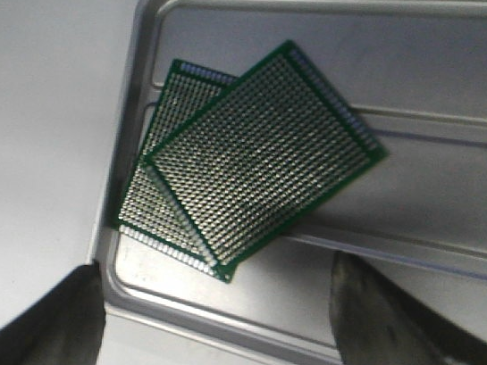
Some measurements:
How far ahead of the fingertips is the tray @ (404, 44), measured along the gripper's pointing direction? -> 7 centimetres.
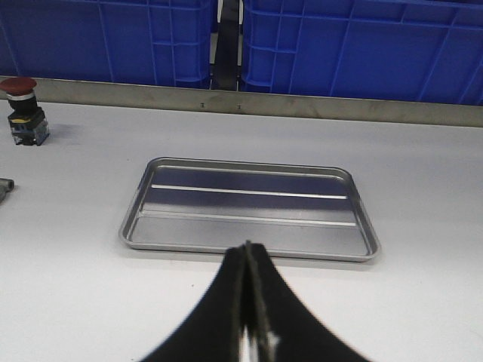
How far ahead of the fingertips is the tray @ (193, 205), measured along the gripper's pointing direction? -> 25 centimetres.
